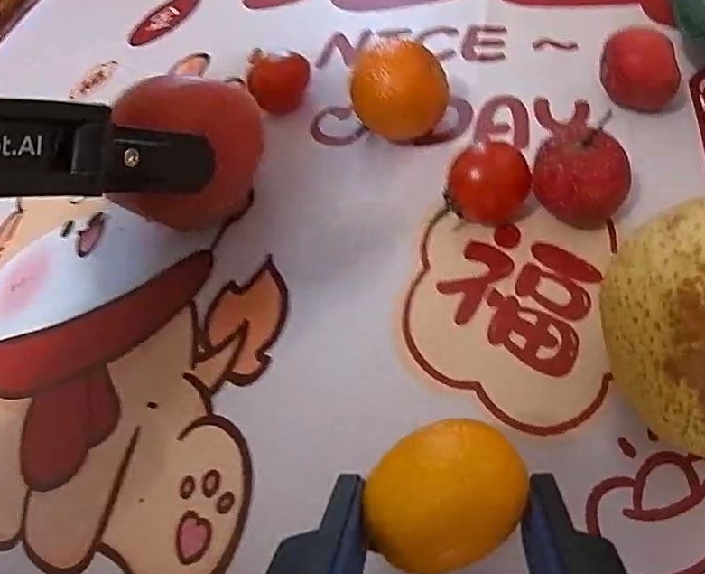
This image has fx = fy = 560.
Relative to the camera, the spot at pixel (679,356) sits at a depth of 100mm.
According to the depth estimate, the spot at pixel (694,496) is 121mm from the camera.
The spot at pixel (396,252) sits 186mm from the camera.
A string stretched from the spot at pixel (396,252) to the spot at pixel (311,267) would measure 30mm.
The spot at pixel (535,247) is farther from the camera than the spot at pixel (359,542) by 72mm.
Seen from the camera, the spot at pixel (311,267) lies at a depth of 193mm.
